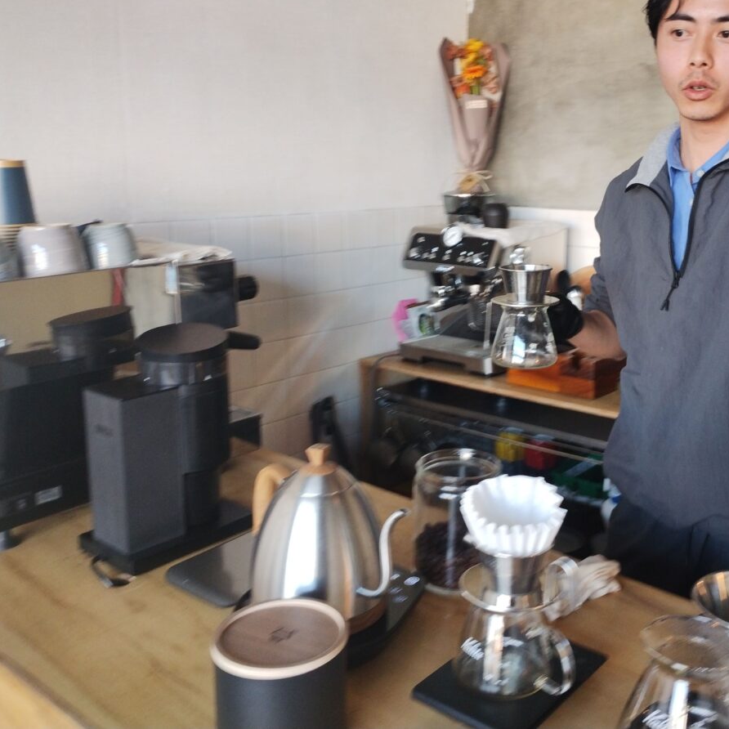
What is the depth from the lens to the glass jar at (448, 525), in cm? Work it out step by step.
Edges: (468, 448), (428, 588)
True size across the view ≈ 19.2 cm
Size in the image = √((468 - 428)² + (588 - 448)²) = 146 px
Focal length ≈ 850 px
Depth = focal length × true size / size in the image = 850 × 19.2 / 146 = 111.8 cm
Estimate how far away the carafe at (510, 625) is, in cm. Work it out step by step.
Edges: (548, 551), (548, 695)
True size across the view ≈ 14.8 cm
Size in the image = 695 - 551 = 144 px
Depth = focal length × true size / size in the image = 850 × 14.8 / 144 = 87.4 cm
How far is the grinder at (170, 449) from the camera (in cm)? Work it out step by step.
Edges: (172, 323), (172, 561)
True size across the view ≈ 34.2 cm
Size in the image = 561 - 323 = 238 px
Depth = focal length × true size / size in the image = 850 × 34.2 / 238 = 122.1 cm
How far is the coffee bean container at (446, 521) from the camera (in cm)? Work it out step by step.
Edges: (469, 449), (430, 589)
True size across the view ≈ 19.2 cm
Size in the image = √((469 - 430)² + (589 - 449)²) = 145 px
Depth = focal length × true size / size in the image = 850 × 19.2 / 145 = 112.6 cm
